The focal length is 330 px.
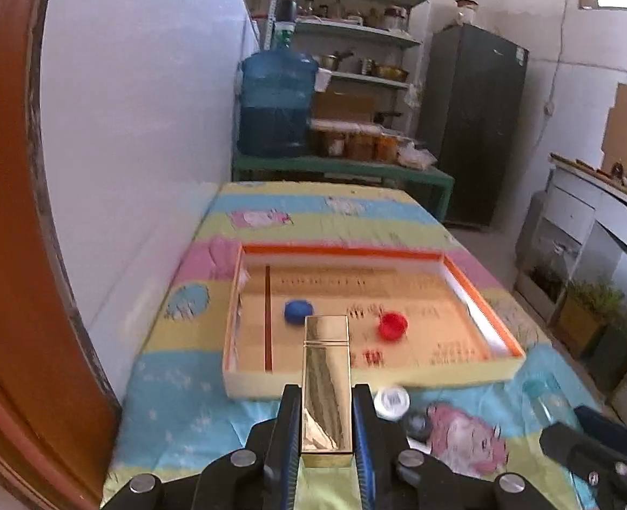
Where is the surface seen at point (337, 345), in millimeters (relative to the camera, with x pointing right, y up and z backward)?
(9, -35, -125)

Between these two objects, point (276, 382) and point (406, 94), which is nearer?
point (276, 382)

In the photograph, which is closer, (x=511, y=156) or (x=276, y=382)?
(x=276, y=382)

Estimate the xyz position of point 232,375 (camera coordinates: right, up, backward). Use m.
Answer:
(-0.065, -0.093, -0.244)

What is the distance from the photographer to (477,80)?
177.9cm

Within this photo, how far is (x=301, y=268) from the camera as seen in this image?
0.456m

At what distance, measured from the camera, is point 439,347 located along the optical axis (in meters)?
0.335

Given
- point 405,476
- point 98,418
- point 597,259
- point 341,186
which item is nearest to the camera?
point 405,476

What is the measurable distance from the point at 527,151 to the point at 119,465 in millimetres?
2667

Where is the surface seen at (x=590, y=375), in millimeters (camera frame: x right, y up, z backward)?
(1184, -457, -979)

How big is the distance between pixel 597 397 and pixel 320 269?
1332mm

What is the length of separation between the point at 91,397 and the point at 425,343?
1.082 ft

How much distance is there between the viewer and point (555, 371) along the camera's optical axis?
1.015 ft

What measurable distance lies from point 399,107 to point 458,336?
7.241ft

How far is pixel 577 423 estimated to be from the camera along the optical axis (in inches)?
4.51

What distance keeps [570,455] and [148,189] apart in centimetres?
41.8

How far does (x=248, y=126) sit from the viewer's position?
1.093m

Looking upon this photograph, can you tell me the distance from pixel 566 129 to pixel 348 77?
4.916ft

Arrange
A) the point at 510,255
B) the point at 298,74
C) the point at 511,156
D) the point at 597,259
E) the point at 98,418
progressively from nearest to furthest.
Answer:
the point at 98,418 < the point at 298,74 < the point at 597,259 < the point at 510,255 < the point at 511,156

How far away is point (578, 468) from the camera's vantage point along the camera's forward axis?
85 mm

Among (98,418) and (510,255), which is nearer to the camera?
(98,418)

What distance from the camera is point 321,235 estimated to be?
571mm

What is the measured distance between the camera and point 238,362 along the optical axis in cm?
29.4
